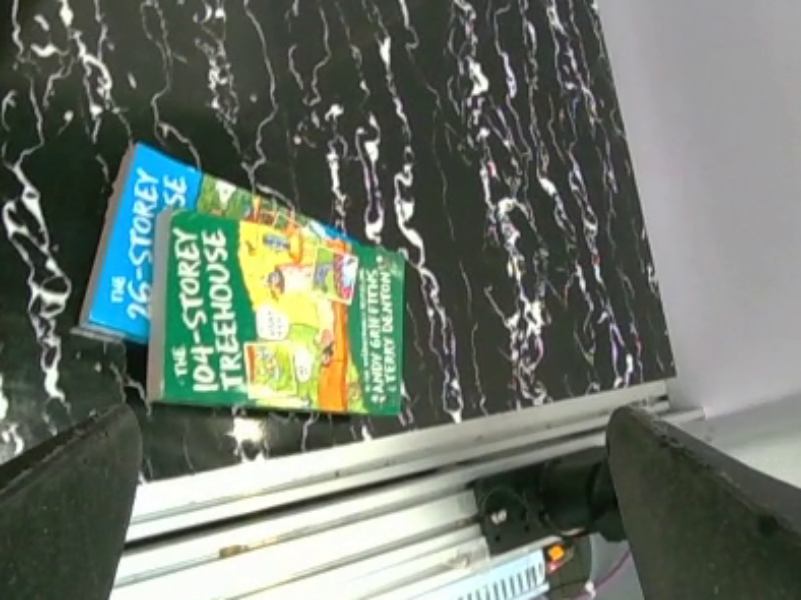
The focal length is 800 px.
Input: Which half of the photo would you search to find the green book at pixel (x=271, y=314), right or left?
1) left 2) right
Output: 1)
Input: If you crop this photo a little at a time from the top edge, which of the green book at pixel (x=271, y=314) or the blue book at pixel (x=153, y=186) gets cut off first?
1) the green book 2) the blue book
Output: 2)
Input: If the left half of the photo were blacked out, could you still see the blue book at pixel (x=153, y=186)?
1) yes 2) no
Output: 2)
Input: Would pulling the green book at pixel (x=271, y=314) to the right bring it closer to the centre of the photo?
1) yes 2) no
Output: 1)
